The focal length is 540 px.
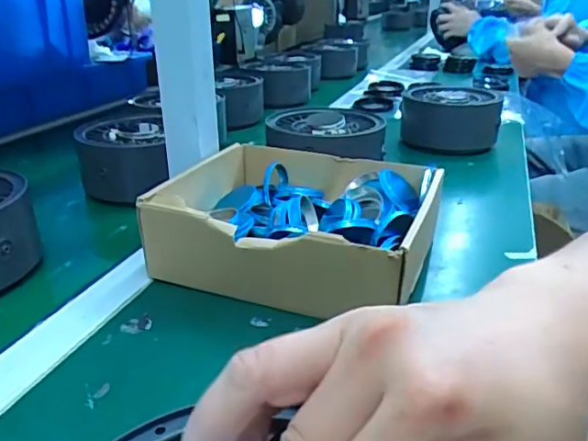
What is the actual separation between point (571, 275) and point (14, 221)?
0.394 metres

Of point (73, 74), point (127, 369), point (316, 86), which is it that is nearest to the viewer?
point (127, 369)

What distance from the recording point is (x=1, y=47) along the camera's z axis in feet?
2.567

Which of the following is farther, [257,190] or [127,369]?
[257,190]

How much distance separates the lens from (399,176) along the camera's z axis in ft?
1.601

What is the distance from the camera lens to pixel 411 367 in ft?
0.495

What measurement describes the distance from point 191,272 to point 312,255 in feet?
0.354

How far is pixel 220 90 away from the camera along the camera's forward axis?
2.760ft

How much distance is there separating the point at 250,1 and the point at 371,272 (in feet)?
4.719

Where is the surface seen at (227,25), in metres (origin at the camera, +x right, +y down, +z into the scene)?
(-0.173, -0.511, 1.412)

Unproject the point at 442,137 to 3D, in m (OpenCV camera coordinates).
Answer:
(0.203, -0.113, 0.737)

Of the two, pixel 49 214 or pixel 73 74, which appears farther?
pixel 73 74

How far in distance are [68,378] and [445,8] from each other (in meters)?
1.733

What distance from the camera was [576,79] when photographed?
99.9 centimetres

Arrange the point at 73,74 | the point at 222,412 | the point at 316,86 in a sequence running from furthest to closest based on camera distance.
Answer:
the point at 316,86, the point at 73,74, the point at 222,412

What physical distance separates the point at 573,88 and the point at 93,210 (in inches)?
34.76

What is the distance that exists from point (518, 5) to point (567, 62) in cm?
152.0

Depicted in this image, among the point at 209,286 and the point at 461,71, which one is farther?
the point at 461,71

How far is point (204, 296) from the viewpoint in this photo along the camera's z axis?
16.66 inches

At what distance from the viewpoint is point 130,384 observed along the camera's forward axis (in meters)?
0.331

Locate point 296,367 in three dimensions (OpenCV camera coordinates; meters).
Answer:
(0.001, 0.047, 0.172)

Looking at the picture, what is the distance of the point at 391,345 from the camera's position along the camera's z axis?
15.9cm

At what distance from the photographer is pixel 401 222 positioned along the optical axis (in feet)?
1.339
